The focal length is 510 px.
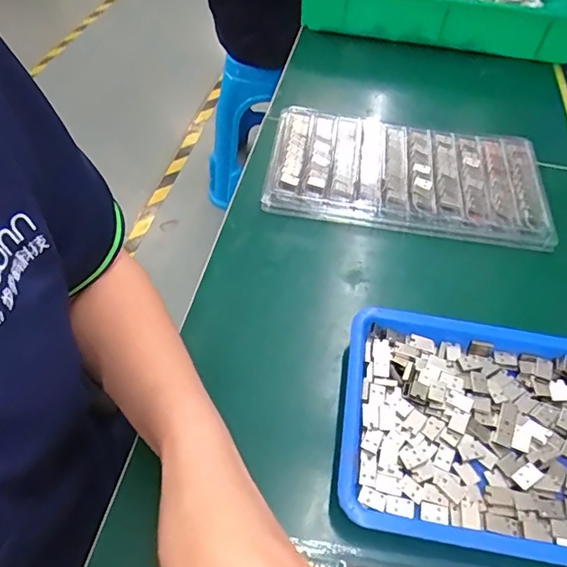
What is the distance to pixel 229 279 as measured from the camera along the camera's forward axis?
473 millimetres

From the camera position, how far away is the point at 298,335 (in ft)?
1.43

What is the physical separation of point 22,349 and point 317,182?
0.36 m

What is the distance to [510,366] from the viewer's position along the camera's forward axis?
0.41 meters

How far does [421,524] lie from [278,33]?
1.00 meters

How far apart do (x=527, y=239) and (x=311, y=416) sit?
29.3cm

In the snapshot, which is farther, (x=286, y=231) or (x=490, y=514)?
(x=286, y=231)

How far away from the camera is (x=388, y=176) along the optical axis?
559mm

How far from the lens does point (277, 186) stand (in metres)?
0.54

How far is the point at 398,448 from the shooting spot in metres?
0.36

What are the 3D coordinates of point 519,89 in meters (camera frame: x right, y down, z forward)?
(0.340, -0.279, 0.739)

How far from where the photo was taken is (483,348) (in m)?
0.42

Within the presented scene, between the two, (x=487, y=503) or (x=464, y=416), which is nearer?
(x=487, y=503)

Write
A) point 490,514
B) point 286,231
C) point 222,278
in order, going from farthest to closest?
1. point 286,231
2. point 222,278
3. point 490,514

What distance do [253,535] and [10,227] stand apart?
7.24 inches

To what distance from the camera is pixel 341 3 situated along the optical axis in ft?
2.63

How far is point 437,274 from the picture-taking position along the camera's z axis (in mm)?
496

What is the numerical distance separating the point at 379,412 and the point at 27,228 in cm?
26.3

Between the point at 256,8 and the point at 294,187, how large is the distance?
729mm

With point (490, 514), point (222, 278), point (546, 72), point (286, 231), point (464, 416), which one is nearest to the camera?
point (490, 514)

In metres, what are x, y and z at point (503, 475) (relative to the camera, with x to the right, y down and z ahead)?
(0.154, 0.134, 0.355)

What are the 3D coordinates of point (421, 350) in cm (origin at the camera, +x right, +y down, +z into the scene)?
(11.2, 5.4, 41.3)

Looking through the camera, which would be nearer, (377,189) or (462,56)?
(377,189)
